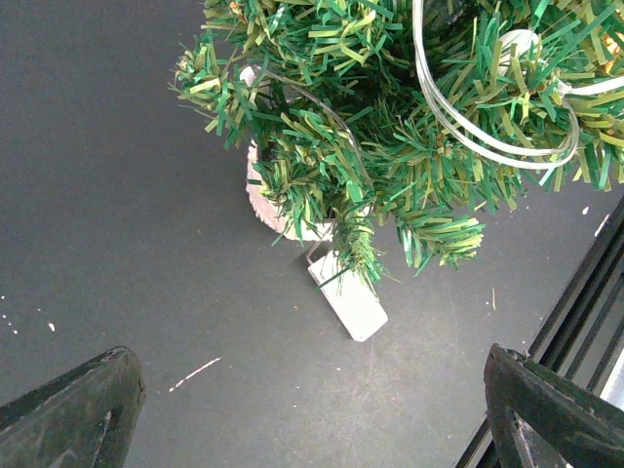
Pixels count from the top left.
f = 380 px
Along the camera's viewing axis, pixel [579, 64] is 11.6 cm out.
In camera coordinates, pixel [38, 329] has a depth of 25.8 cm.
Looking through the camera, pixel [381, 321] is about 33.2 cm away.
Given pixel [104, 217] and pixel [382, 66], the farther one from the lens is pixel [104, 217].
In the real scene, pixel [382, 66] and pixel [38, 329] are separated by 27.3 cm, point to point.
Checking pixel [85, 213] against pixel [303, 135], the one with less depth is pixel [303, 135].
A straight line from pixel [579, 64] to pixel [303, 135] would be 8.8 cm long.
